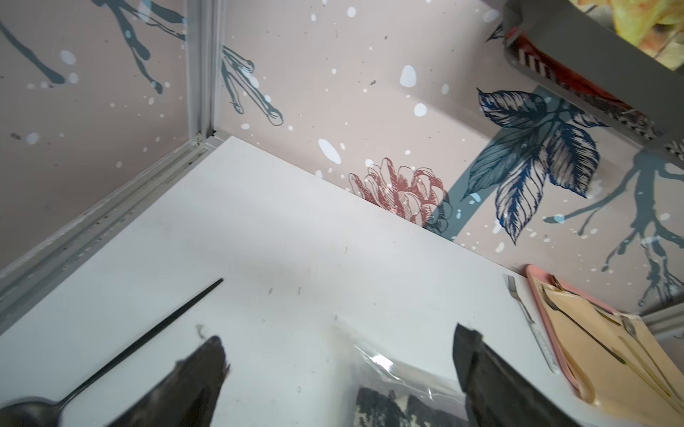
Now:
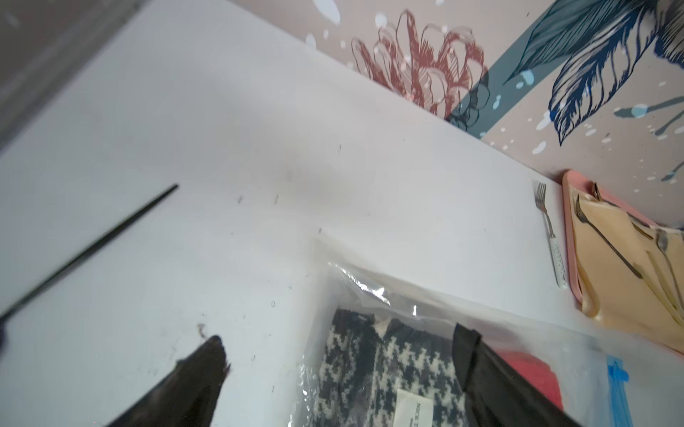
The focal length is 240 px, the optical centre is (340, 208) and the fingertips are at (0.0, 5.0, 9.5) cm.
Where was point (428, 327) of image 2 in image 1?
[444, 407]
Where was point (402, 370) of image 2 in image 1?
out of view
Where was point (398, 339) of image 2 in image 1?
[418, 418]
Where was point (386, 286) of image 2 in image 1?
[398, 369]
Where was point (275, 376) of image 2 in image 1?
out of view
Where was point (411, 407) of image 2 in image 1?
out of view
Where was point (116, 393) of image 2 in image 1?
out of view
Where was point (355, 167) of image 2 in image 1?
[359, 265]
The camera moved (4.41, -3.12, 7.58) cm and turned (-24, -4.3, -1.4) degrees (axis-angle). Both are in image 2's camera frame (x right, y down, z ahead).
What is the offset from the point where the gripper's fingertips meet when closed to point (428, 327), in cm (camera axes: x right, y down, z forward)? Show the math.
In image 1: (444, 407)
Lens distortion: small, but non-square pixels can throw off triangulation
Depth ≈ 25.6 cm
Right of the camera ≈ 9.4 cm
Down from the camera ≈ 11.9 cm
From the fingertips = (right, down, depth) − fingertips = (9.4, 11.9, 25.6) − (0.0, 5.0, 9.5) = (9.4, 6.9, 16.1) cm
Between the fingers? no
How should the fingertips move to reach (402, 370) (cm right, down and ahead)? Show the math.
In image 1: out of view, so can't triangulate
Depth ≈ 23.8 cm
Right of the camera ≈ 6.1 cm
Down from the camera ≈ 15.1 cm
From the fingertips = (right, down, depth) − fingertips = (6.1, 15.1, 23.8) − (0.0, 5.0, 9.5) = (6.1, 10.1, 14.3) cm
Between the fingers? no
